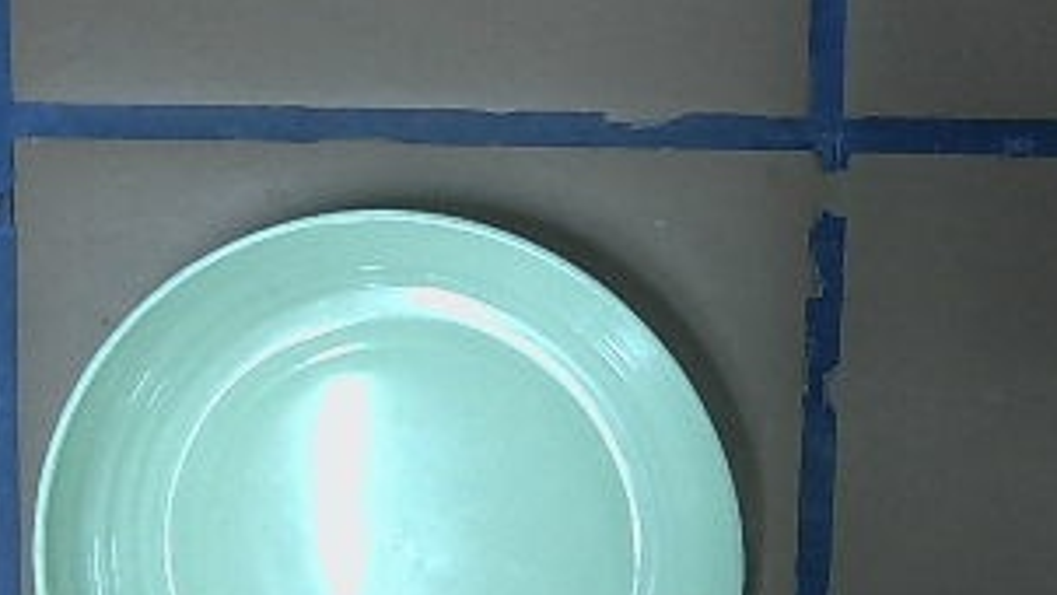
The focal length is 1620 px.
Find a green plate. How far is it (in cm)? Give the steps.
Location: (393, 554)
Edges: (36, 560), (743, 560)
Size in pixels = 743 - 36 = 707 px
Actual size ≈ 20.9 cm
Distance from the camera = focal length · actual size / size in pixels = 1620 · 20.9 / 707 = 47.9 cm
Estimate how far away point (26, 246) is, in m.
0.48
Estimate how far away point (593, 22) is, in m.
0.47
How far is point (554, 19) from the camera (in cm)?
46.6
